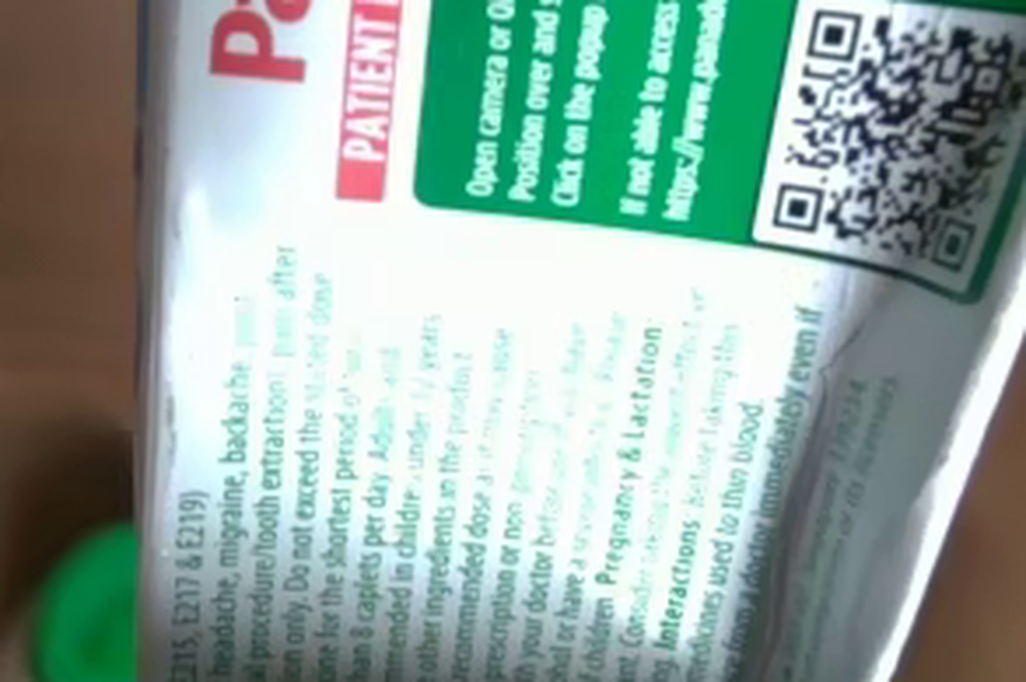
* **estimated width of the QR code (inches):** 0.5
* **lens-to-QR code distance (inches):** 2.3
